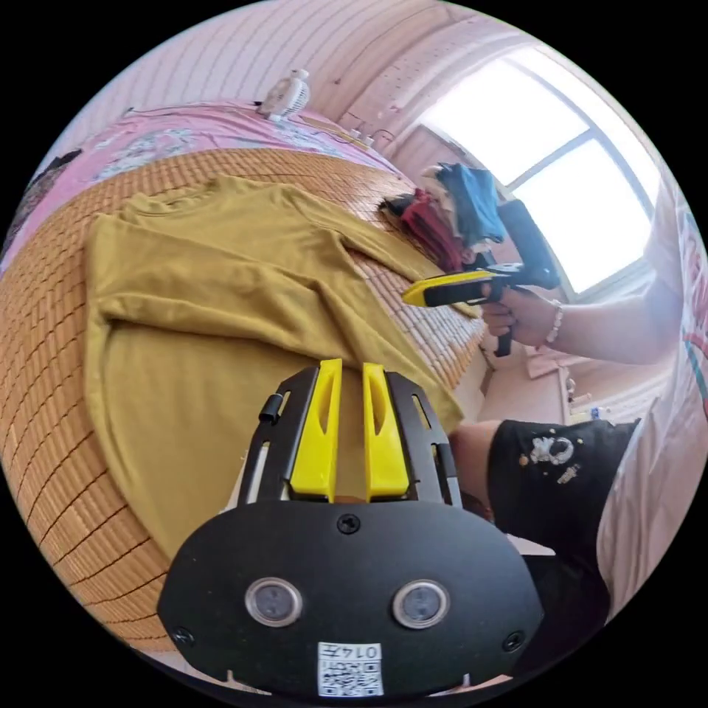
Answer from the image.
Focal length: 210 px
- What's the distance to the spot at pixel [400, 285] from the camera position in centimeters?
- 42.8 cm, roughly.
- What's the distance to the spot at pixel [484, 201] from the camera position in centimeters?
- 46.4 cm, roughly.
- What's the distance to the spot at pixel [343, 422] from the camera position in centimeters?
- 25.6 cm, roughly.
- What's the distance to the spot at pixel [254, 361] from the camera position in centimeters?
- 22.3 cm, roughly.
- What's the distance to the spot at pixel [346, 391] from the camera position in centimeters?
- 27.2 cm, roughly.
- What's the distance to the spot at pixel [233, 236] from the camera position in centimeters?
- 25.0 cm, roughly.
- Give me the range from the camera to the spot at pixel [225, 283]. I need it in centimeters.
- I'd say 22.7 cm.
